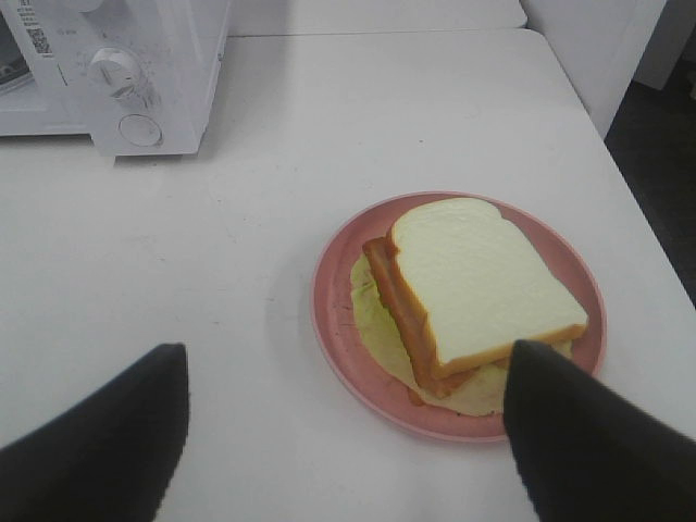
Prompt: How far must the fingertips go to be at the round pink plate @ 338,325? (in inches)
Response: ~11.0 in.

